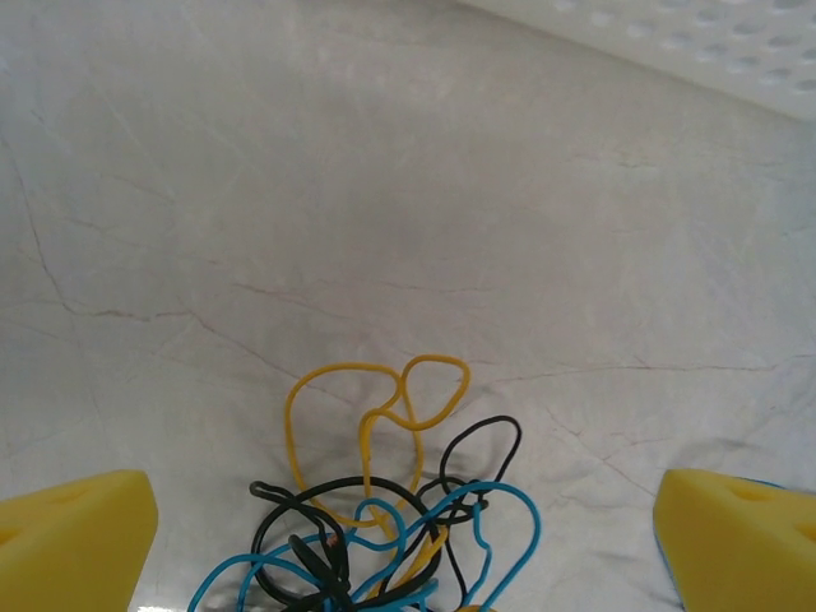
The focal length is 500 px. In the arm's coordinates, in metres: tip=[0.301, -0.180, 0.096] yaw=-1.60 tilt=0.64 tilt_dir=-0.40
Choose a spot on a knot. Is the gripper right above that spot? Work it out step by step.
Knot: pixel (364, 480)
Going straight down, the gripper lands at: (344, 446)
Gap right in the picture ≈ 0.005 m
Gap up in the picture ≈ -0.010 m
Picture right, in the arm's axes = (cos(yaw), sin(yaw)) = (cos(-1.60), sin(-1.60)) = (-0.029, -1.000)
Picture up, in the arm's axes = (-sin(yaw), cos(yaw)) = (1.000, -0.029)
Move = gap right · picture right + gap up · picture up = 0.005 · (-0.029, -1.000) + (-0.010) · (1.000, -0.029) = (-0.010, -0.005) m
New position = tip + move = (0.301, -0.180) + (-0.010, -0.005) = (0.291, -0.185) m
Distance to move = √((-0.010)² + (-0.005)²) = 0.011 m
Lined up (within 0.02 m)? 0.011 < 0.02, so yes
